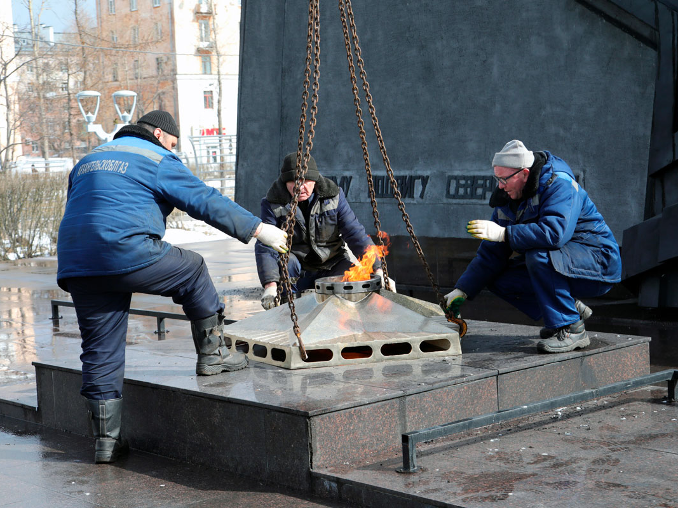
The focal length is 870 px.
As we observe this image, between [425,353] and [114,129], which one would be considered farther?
[114,129]

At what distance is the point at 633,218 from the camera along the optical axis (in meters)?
8.55

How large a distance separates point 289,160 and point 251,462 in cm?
270

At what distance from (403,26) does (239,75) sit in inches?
124

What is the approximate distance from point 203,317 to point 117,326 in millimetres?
503

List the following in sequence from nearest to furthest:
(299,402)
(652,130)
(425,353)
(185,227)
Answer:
1. (299,402)
2. (425,353)
3. (652,130)
4. (185,227)

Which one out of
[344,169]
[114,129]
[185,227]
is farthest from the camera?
[114,129]

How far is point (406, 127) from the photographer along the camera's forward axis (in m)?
10.6

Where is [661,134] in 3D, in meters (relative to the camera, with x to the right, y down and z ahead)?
(3.02, -1.12, 8.19)

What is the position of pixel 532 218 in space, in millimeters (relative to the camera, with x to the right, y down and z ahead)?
(1233, -224, 5559)

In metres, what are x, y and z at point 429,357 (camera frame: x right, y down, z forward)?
(0.55, 0.63, 5.34)

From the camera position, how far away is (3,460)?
5.01m

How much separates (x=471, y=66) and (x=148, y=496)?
6.97 metres

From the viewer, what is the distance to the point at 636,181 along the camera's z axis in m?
8.51

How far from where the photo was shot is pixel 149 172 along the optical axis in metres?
4.77

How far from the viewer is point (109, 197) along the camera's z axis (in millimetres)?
4656

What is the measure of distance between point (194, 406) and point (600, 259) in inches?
105

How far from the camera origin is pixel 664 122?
26.8 feet

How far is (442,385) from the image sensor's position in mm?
4639

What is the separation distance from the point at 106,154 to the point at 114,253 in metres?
0.59

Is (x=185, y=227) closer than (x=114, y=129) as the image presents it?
Yes

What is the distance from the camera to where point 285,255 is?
521 cm

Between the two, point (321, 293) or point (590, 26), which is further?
point (590, 26)
